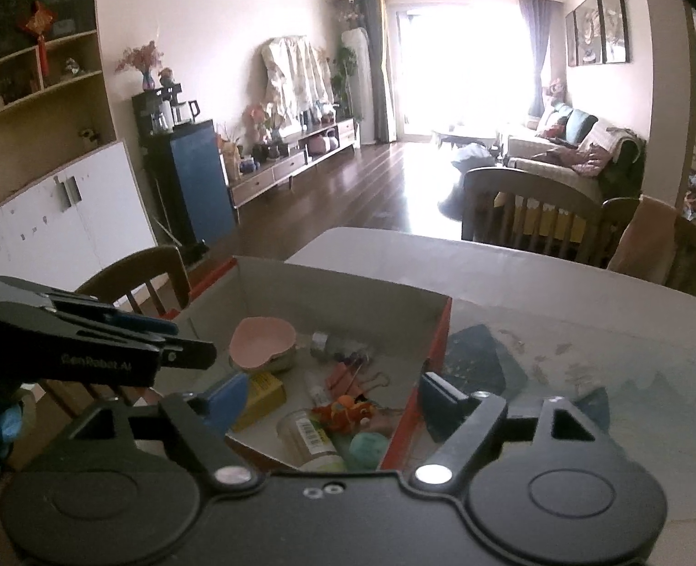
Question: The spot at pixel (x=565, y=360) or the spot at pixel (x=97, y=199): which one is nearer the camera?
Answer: The spot at pixel (x=565, y=360).

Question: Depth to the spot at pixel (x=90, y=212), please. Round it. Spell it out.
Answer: One hundred forty-three centimetres.

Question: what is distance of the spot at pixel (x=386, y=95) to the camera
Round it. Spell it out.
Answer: Four hundred twenty-one centimetres.

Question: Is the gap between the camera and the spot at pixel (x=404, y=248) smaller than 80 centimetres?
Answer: Yes.

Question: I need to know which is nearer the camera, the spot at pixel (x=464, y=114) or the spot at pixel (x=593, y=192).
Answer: The spot at pixel (x=593, y=192).

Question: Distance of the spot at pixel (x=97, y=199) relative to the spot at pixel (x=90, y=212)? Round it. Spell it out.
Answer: Eight centimetres.

